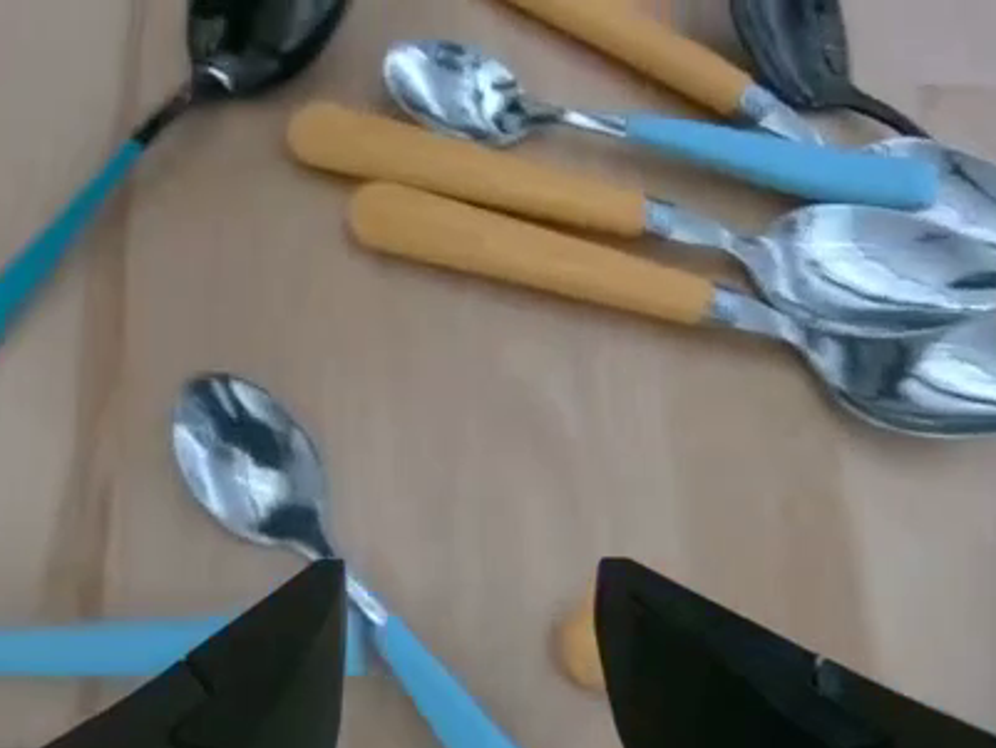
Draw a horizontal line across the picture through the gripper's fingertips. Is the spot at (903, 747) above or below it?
below
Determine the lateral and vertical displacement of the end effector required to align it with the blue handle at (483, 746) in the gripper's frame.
right: 9 millimetres and down: 65 millimetres
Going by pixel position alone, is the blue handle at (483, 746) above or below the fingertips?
below
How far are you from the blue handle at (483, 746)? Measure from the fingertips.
79 millimetres
